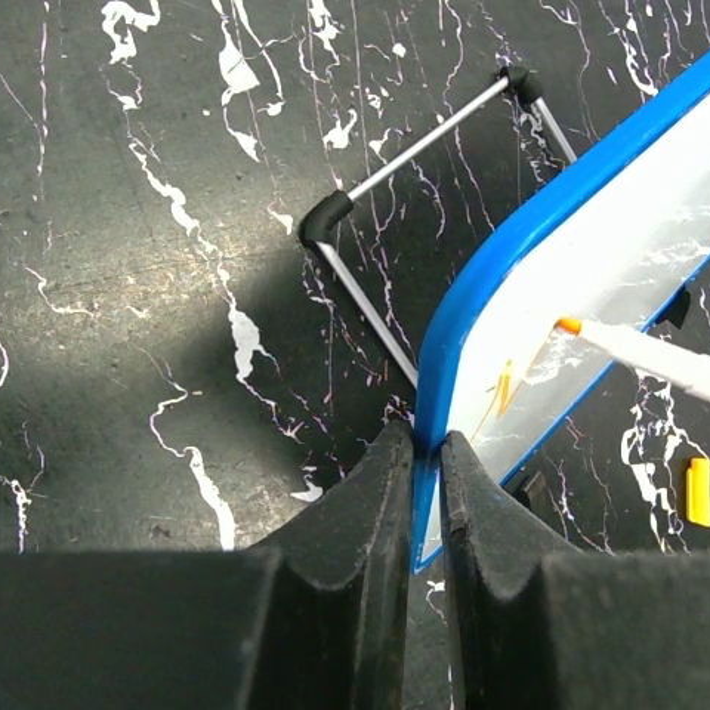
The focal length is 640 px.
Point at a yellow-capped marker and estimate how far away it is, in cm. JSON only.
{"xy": [701, 466], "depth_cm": 39.9}
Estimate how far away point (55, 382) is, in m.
0.222
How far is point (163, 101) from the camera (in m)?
0.241
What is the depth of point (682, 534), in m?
0.397
